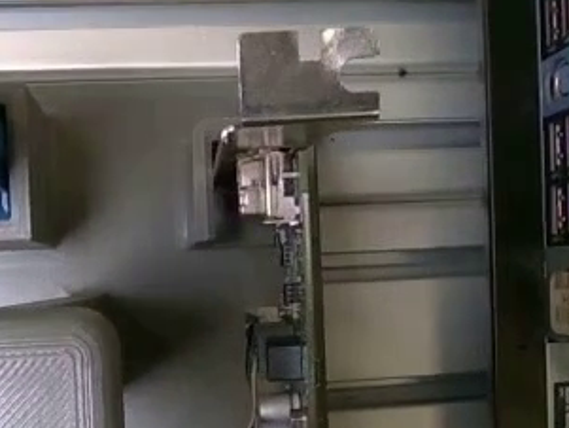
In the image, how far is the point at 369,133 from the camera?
23.8cm

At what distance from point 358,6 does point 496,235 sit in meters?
0.08

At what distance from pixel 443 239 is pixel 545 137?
0.137 feet

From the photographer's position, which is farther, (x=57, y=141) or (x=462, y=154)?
(x=462, y=154)

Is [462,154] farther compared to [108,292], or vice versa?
[462,154]

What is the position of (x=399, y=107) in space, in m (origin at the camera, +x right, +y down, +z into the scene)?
(0.035, -0.033, 0.240)

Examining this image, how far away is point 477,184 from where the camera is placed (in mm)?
242

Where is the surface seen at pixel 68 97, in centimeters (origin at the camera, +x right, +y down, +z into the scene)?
(-6.4, -3.4, 21.9)

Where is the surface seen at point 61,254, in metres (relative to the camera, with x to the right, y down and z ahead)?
(-0.065, 0.012, 0.213)

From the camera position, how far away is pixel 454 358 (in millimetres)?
235

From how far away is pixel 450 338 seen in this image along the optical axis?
236 millimetres

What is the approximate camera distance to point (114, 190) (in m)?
0.22

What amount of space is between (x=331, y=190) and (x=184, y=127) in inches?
1.94

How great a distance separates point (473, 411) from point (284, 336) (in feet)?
0.37

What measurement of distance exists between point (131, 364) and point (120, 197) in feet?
0.16

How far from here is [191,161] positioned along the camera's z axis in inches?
7.27

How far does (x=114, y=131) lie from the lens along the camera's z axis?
8.65 inches

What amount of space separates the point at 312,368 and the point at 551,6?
0.467ft

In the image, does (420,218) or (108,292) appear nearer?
(108,292)

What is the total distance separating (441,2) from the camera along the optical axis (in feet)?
0.80

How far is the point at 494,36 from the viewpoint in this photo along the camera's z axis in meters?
0.23
